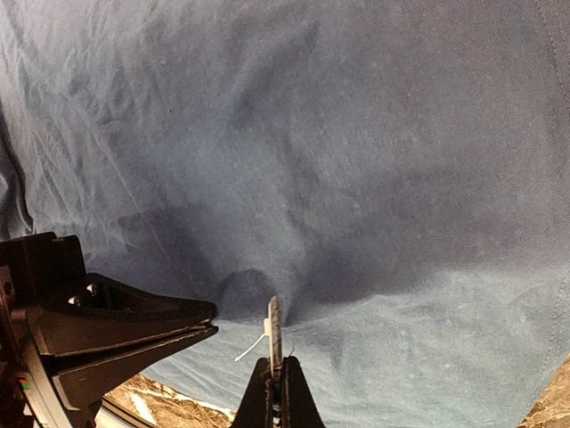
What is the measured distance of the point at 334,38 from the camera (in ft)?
0.336

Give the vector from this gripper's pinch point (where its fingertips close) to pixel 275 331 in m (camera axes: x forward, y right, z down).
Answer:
(-0.003, -0.001, -0.016)

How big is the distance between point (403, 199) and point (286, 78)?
66 millimetres

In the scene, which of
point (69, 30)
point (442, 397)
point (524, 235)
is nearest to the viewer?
point (524, 235)

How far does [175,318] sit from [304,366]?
0.262ft

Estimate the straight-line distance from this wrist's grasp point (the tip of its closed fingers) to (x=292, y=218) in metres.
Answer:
0.063

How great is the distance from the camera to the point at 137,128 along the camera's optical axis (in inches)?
5.98

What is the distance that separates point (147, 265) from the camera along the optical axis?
0.580 ft

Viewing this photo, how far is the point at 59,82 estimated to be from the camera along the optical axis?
0.554ft

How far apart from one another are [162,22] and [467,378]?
23.9 cm

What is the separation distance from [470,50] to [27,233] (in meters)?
0.373

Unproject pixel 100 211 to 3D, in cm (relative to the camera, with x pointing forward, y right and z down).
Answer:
(18.6, -12.1, -0.2)

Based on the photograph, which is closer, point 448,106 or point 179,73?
point 448,106

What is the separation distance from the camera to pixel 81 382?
0.094 metres

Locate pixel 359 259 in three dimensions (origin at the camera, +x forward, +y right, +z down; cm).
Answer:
(12.5, 3.5, 1.9)

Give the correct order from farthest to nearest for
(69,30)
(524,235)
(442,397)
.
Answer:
(69,30), (442,397), (524,235)

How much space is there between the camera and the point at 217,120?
0.430 ft

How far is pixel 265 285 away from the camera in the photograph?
147 millimetres

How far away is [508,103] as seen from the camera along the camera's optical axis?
0.085 meters

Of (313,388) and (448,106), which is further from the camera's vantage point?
(313,388)

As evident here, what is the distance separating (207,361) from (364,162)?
0.165m

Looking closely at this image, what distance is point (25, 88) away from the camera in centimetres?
18.8

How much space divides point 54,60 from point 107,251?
15.0cm

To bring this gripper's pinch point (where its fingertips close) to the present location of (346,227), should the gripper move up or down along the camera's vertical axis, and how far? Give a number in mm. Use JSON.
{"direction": "up", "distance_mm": 47}

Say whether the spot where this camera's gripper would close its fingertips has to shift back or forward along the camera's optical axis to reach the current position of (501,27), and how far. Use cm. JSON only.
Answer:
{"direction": "back", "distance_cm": 1.8}

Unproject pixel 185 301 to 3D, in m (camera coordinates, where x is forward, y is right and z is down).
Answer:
(0.140, -0.044, 0.042)

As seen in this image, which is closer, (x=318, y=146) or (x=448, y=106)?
(x=448, y=106)
